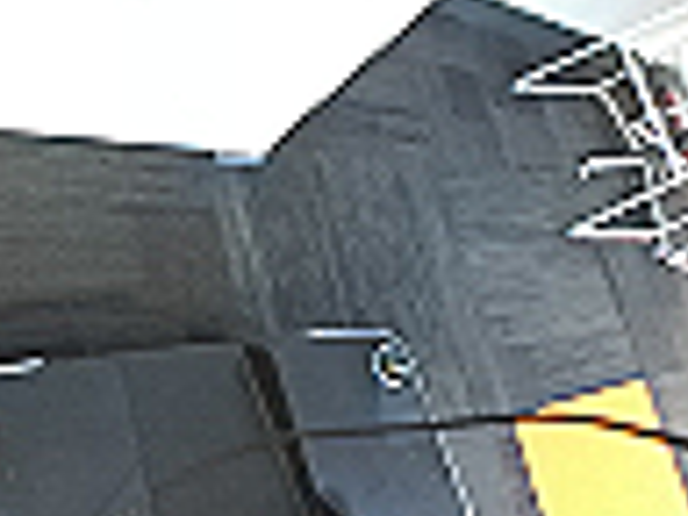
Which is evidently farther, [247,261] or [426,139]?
[426,139]

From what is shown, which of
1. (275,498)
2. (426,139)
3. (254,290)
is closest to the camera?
(275,498)

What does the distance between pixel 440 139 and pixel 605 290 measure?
644mm

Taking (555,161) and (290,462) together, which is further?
(555,161)

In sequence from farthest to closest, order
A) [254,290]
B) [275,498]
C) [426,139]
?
[426,139] → [254,290] → [275,498]

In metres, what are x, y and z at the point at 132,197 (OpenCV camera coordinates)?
(-0.344, -0.099, 1.022)

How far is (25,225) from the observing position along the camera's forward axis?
88.7 cm

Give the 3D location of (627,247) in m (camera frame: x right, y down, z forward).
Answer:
(0.834, -0.029, 2.003)

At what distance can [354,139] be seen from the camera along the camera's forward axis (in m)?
1.42

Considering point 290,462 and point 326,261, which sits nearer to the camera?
point 290,462

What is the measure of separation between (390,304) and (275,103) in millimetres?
462

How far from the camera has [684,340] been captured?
6.545 ft

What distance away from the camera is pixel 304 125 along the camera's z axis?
1335 mm

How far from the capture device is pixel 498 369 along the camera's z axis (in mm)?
1423

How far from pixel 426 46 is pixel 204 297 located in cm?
103.7

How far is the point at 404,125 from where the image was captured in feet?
5.09

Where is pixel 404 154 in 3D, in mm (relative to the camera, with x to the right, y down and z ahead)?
(136, -237, 1509)

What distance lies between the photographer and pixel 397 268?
134.7cm

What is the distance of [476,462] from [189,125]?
0.85 metres

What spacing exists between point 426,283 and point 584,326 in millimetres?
547

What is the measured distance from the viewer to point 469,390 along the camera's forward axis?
1.34m

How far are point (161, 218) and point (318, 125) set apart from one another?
0.46 metres

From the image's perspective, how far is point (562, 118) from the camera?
6.852ft
